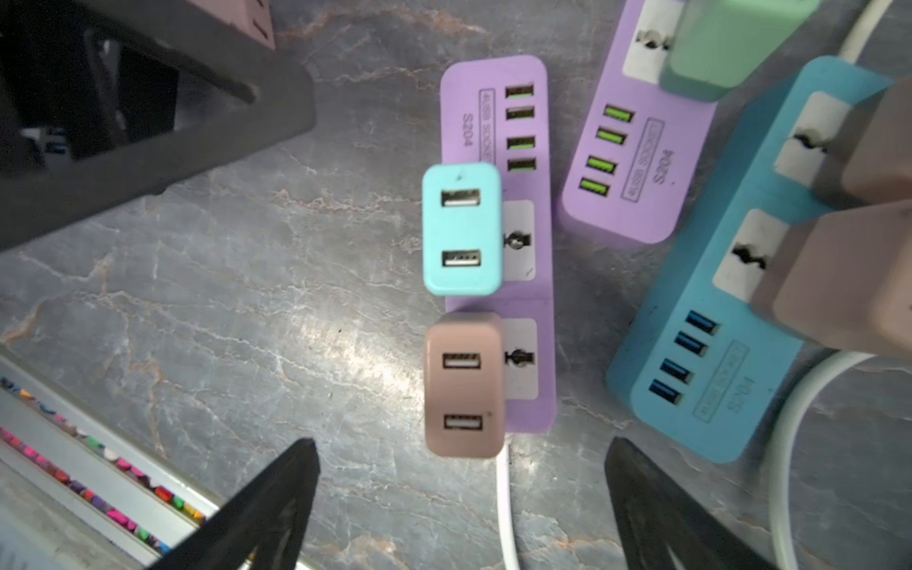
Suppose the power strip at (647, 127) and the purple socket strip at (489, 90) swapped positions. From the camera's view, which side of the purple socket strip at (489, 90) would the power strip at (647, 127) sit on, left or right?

left

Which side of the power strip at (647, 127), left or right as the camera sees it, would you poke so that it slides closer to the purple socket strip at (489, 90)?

right

